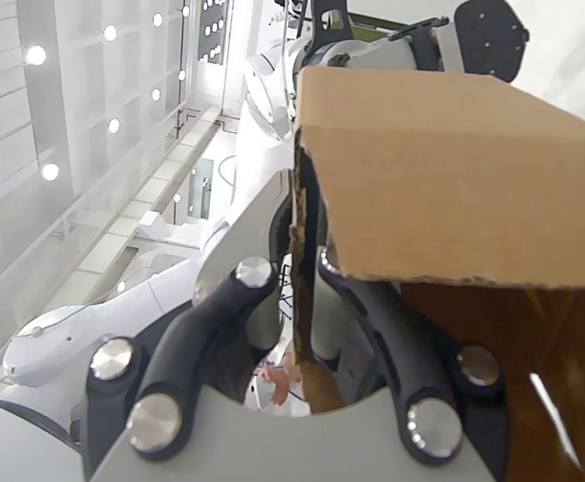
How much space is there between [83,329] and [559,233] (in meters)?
0.578

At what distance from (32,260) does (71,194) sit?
0.959m

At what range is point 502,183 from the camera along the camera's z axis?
71 millimetres

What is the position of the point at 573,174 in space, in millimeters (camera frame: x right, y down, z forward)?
(60, -14, 73)

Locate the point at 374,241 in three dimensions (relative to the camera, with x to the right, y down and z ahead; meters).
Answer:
(0.014, 0.000, 0.066)

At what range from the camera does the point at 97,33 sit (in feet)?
14.557

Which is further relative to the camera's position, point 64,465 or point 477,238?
point 64,465

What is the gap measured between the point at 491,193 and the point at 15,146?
527.1 cm

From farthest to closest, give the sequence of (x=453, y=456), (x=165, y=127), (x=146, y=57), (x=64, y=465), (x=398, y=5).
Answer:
(x=165, y=127), (x=146, y=57), (x=398, y=5), (x=64, y=465), (x=453, y=456)

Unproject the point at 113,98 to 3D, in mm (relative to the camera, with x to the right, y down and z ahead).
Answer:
(-2601, -2054, 5135)

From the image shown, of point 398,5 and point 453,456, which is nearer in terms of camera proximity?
point 453,456

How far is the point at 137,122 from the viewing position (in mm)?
5772

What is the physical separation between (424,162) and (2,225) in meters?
5.364

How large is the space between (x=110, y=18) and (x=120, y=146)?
1.865m

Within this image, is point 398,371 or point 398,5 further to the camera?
point 398,5

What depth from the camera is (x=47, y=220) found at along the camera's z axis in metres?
4.822

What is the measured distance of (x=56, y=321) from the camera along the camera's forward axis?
529 millimetres

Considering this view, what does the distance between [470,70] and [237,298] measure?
0.737ft

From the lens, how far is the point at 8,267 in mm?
4387

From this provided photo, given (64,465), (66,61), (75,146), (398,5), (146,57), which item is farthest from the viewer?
(146,57)

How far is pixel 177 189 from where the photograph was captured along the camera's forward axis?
19.979ft

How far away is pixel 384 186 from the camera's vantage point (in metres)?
0.073

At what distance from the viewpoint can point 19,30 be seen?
372.6 centimetres
